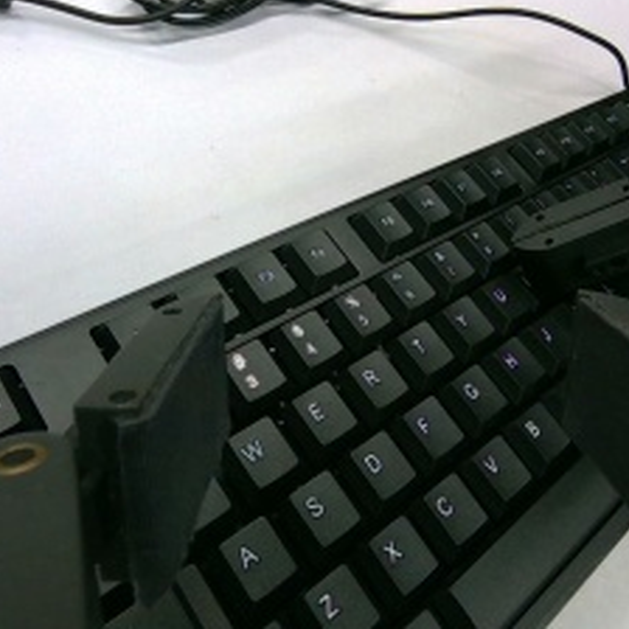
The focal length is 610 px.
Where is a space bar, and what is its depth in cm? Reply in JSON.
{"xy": [506, 579], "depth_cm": 14.9}
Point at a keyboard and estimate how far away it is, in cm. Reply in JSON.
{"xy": [411, 509], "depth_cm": 15.2}
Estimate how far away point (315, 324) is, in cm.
16.8
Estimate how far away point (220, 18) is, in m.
0.262
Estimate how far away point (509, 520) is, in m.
0.161
